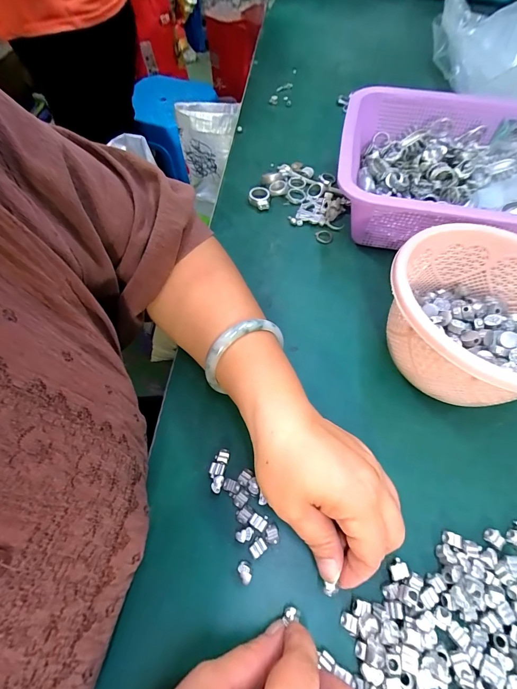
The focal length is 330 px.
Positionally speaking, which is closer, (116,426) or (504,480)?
(116,426)

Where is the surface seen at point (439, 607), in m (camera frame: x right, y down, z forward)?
(0.114, 0.165, 0.208)

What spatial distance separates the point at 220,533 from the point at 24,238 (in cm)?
21.9

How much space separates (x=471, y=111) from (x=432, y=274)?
0.814ft

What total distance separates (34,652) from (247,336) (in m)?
0.191

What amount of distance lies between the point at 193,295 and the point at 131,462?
0.410 feet

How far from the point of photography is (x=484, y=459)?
10.19 inches

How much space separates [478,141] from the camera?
1.336ft

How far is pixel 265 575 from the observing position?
22.3cm

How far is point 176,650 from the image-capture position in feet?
0.657

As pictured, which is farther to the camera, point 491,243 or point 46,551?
point 491,243

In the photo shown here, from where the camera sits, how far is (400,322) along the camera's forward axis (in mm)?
250

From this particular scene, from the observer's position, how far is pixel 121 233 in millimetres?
239

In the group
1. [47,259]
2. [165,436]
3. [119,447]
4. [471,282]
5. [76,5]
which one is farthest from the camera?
[76,5]

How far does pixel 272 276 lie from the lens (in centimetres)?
36.2

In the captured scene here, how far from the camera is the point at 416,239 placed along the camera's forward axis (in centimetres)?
25.7

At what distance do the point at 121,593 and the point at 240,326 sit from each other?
0.177 meters

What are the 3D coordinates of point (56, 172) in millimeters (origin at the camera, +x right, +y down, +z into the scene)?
(-111, -95, 183)

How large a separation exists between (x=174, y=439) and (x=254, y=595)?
122 mm

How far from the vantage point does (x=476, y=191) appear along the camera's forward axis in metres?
0.373

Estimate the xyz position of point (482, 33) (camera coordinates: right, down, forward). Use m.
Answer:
(0.375, -0.521, 0.556)

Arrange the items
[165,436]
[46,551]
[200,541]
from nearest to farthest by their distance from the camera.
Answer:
1. [46,551]
2. [200,541]
3. [165,436]

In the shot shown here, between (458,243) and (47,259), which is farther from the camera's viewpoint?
(458,243)
